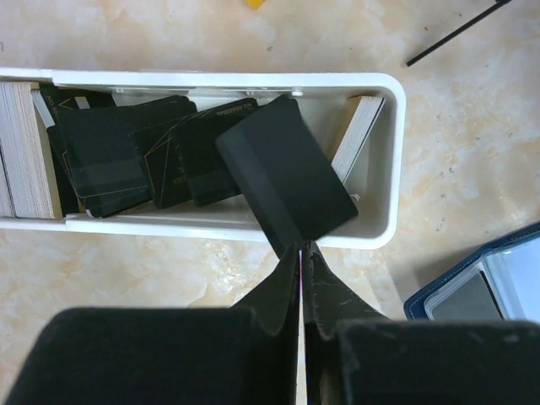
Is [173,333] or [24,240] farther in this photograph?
[24,240]

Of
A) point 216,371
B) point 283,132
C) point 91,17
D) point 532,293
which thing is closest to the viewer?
point 216,371

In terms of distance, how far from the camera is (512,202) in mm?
248

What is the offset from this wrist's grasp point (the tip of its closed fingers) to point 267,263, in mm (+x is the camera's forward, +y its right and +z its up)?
(139, -15, -29)

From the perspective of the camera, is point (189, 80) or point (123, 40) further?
point (123, 40)

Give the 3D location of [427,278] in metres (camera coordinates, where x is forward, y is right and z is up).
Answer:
(0.269, 0.121, -0.058)

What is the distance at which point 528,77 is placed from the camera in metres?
0.232

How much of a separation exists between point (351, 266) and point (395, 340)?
0.253 metres

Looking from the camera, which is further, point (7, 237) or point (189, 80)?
point (7, 237)

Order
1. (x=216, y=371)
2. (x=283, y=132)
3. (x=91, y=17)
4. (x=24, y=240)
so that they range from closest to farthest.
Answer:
(x=216, y=371) < (x=283, y=132) < (x=91, y=17) < (x=24, y=240)

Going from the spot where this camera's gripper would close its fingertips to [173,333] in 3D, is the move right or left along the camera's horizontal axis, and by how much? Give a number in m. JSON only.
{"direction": "left", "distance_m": 0.023}

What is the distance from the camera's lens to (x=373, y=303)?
279 millimetres

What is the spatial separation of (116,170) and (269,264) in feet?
0.420

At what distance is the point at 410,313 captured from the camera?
0.244 m

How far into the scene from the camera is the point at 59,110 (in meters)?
0.237

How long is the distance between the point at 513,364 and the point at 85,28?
0.323 m

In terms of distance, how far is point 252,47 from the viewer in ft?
0.850

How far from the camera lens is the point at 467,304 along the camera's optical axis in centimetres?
24.3

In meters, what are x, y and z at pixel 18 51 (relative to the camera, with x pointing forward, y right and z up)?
(0.288, -0.187, 0.113)

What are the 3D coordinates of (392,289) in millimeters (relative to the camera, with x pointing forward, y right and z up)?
(275, 95, -68)

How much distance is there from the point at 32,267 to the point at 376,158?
0.294 m

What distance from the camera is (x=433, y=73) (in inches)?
9.52

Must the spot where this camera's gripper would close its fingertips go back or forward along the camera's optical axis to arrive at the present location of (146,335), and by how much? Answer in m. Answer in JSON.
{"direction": "back", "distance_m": 0.114}

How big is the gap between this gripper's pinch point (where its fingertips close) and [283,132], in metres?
0.073

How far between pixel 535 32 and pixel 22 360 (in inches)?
19.08

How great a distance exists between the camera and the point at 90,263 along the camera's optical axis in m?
0.312

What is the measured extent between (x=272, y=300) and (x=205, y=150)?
0.176m
